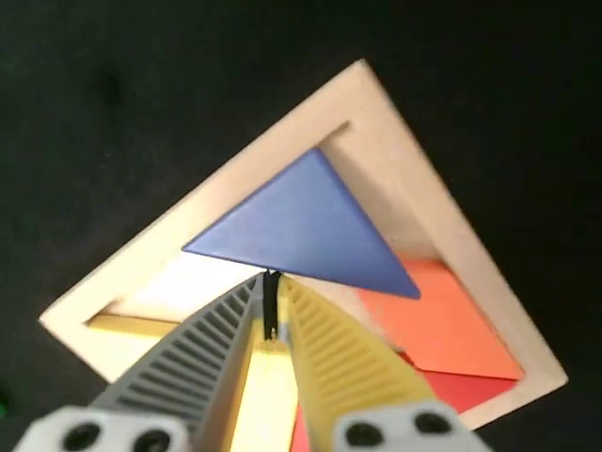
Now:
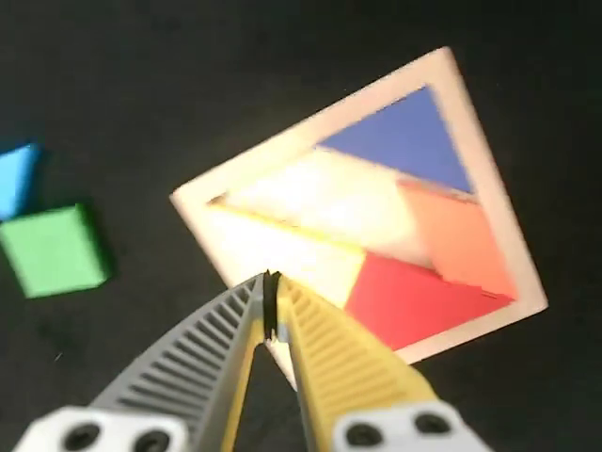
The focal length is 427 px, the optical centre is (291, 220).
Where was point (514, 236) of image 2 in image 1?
[507, 304]
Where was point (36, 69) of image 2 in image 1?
out of view
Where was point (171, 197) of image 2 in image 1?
[41, 320]
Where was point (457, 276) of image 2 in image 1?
[437, 361]
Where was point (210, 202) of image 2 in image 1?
[90, 321]
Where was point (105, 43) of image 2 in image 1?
out of view
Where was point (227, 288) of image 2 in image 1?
hidden
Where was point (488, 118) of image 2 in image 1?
[442, 155]
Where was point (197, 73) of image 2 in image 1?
[21, 164]
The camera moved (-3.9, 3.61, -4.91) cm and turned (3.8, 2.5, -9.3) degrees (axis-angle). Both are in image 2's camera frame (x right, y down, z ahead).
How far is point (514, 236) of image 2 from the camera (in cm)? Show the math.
Match in image 1: (507, 304)
Lens distortion: small
Corrected for the turn = (507, 304) rotated by (-3.8, -2.5, 9.3) degrees = (469, 364)
Parallax in y = 364 - 236 = 128 px
Pixels from centre = 364 - 220 = 144 px
Depth = (focal length * move down - pixels from centre * move ahead) / parallax = (427 * 3.61 - 144 * (-4.91)) / 128 = (1541.47 - (-707.04)) / 128 = 2248.51 / 128 = 17.6 cm
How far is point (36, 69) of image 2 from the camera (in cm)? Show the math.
Match in image 1: out of view, so can't triangulate
Depth by eye: about 16.4 cm
